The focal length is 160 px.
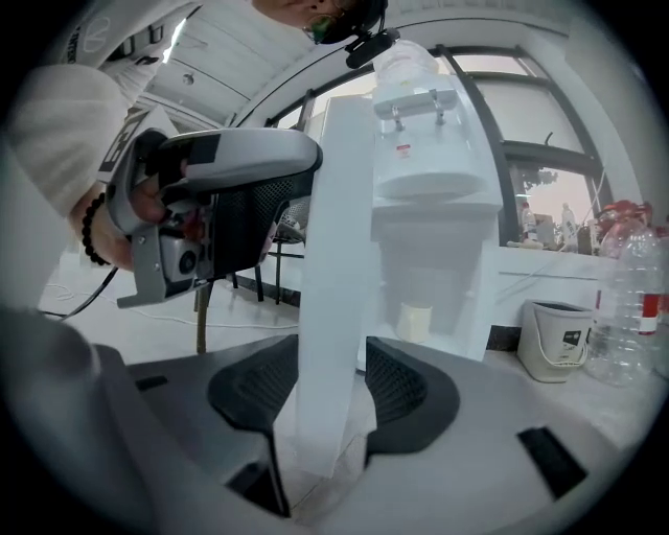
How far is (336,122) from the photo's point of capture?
0.312ft

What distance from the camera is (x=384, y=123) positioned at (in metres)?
0.361

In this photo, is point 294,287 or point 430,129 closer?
point 430,129

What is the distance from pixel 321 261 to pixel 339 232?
0.021 m

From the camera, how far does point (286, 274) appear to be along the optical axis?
0.990m

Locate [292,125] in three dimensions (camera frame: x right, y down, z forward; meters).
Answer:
(-0.599, -1.905, 1.759)

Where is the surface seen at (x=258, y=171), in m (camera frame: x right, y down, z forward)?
(-0.043, -0.051, 0.076)

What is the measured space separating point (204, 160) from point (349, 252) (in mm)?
100

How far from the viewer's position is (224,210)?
12.1 centimetres

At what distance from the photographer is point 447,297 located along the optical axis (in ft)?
1.027

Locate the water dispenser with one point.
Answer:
(430, 210)

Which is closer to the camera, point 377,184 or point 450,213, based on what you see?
point 450,213

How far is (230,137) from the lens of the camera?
64 millimetres

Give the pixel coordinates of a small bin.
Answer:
[553, 341]

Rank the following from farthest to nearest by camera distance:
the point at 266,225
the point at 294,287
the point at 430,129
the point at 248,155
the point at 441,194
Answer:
the point at 294,287
the point at 430,129
the point at 441,194
the point at 266,225
the point at 248,155

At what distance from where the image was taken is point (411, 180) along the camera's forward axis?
27.4cm

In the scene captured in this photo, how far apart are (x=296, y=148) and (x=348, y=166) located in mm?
37

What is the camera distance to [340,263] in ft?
0.315
